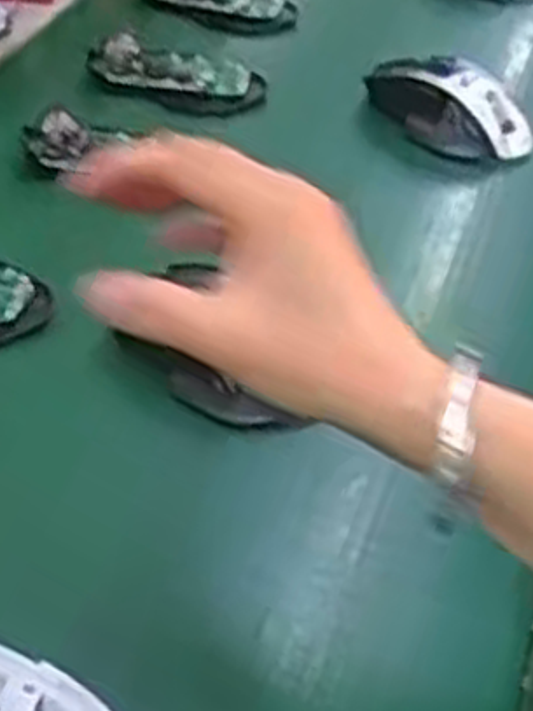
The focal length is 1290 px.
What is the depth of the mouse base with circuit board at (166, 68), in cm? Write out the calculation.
Opposite edges: (87, 53), (265, 100)
Physical span ≈ 12.2 cm
Span in the image = sqrt((265 - 87)^2 + (100 - 53)^2) = 184 px
Depth = focal length * physical span / span in the image = 1290 * 12.2 / 184 = 85.5 cm
